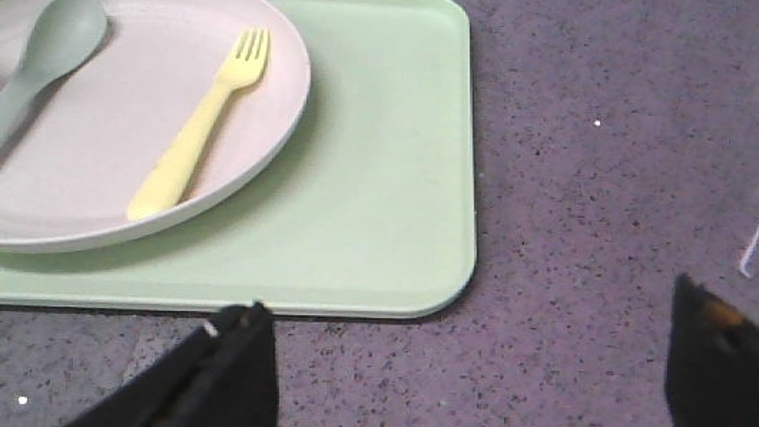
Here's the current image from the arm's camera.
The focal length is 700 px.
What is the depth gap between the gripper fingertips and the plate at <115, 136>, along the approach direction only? 0.267 meters
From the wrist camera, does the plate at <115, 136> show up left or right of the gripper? left
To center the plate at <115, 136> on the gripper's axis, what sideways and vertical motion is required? 0.189 meters left and 0.055 meters down
